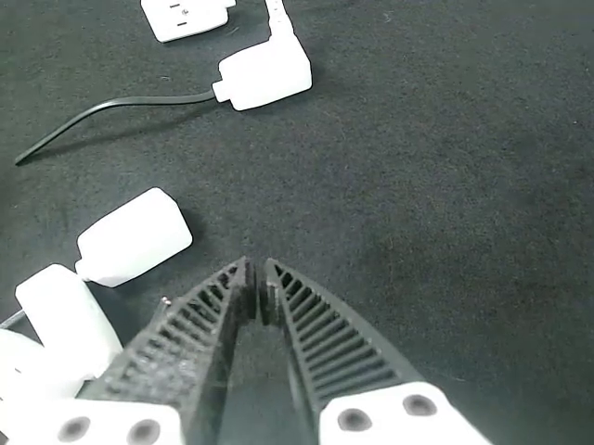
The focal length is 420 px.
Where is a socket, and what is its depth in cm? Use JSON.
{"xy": [135, 236], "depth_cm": 19.7}
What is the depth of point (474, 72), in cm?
24.0
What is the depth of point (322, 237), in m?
0.208
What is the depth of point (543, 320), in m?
0.180
